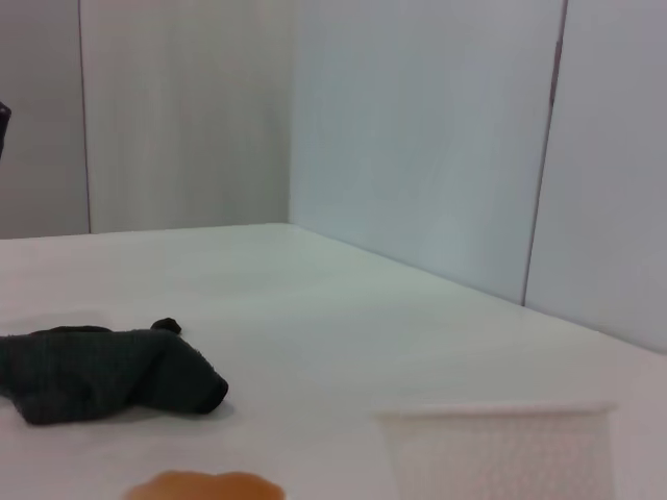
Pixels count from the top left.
**Question:** What's the depth to the surface at x=188, y=205 (m)?
**Answer:** 1.289

**Question:** How far back from the lens is the surface at x=318, y=320 (m)?
**Answer:** 0.482

**Question:** Could you estimate how far the surface at x=447, y=470 is from the camera (m)?
**Answer:** 0.293

**Question:** Find the distance between the surface at x=483, y=126 and the surface at x=529, y=357. (Unit: m)
**Answer:** 0.225

**Question:** Please report the distance between the lens and the surface at x=483, y=126. (Unit: m)
**Answer:** 0.565

**Question:** Work out how far the surface at x=529, y=357 is from the camera's viewpoint. (Unit: m)
**Answer:** 0.437

**Question:** Need depth of the surface at x=421, y=400 from the camera. (Unit: m)
**Answer:** 0.361

